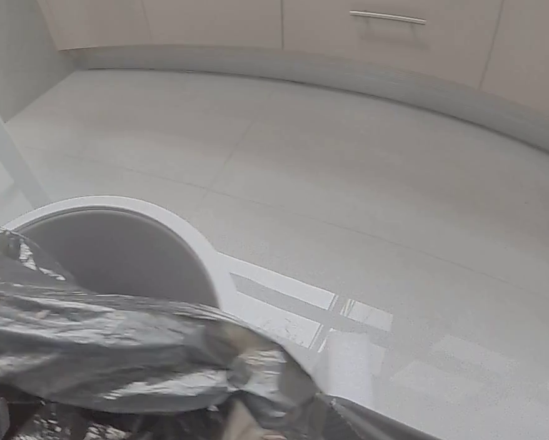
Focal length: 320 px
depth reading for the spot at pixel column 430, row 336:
43.2 cm
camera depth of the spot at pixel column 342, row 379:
29.5 cm
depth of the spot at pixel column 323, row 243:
52.2 cm
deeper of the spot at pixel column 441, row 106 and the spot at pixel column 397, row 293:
The spot at pixel column 441, row 106
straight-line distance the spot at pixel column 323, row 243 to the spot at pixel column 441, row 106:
53.8 cm
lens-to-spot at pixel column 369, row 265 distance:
50.1 cm
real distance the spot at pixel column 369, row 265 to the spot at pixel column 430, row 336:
13.2 cm
